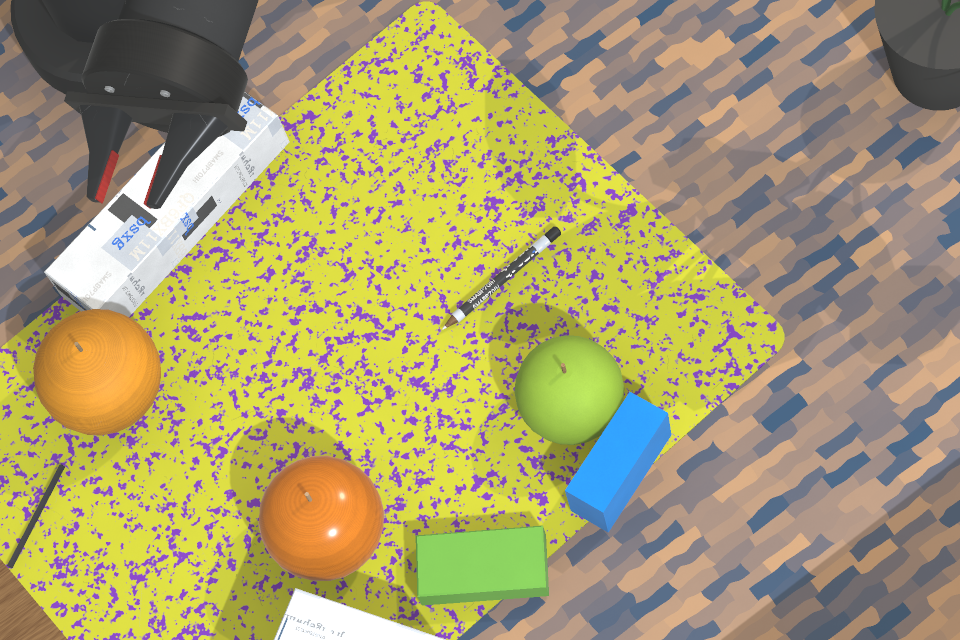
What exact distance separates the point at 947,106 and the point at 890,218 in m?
0.084

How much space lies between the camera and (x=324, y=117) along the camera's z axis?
1.562 meters

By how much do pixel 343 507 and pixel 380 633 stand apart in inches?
3.19

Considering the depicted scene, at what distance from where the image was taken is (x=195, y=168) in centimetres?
151.4

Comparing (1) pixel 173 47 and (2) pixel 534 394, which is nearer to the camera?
(1) pixel 173 47

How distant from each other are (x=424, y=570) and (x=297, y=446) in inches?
4.92

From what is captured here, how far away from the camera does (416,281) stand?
1506mm

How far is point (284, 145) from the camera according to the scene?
1554mm

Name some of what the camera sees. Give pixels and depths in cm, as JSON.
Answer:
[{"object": "pen", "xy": [503, 276], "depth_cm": 149.2}, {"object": "box", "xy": [164, 236], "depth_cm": 149.8}]

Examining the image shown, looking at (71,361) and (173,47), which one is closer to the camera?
(173,47)

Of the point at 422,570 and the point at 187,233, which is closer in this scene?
the point at 422,570

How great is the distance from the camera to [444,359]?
4.862 ft

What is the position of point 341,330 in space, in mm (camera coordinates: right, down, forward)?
(-88, 7, 1499)

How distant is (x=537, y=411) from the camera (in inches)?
55.38

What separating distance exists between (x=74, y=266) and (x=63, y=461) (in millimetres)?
124

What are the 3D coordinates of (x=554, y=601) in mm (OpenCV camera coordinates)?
(45, 168, 1412)

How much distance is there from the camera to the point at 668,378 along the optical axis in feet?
4.782

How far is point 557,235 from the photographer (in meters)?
1.500
